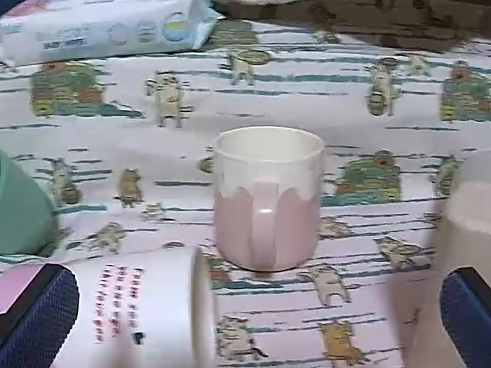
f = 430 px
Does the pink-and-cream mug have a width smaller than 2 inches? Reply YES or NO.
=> NO
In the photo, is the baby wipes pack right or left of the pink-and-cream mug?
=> left
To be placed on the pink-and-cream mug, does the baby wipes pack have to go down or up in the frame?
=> down
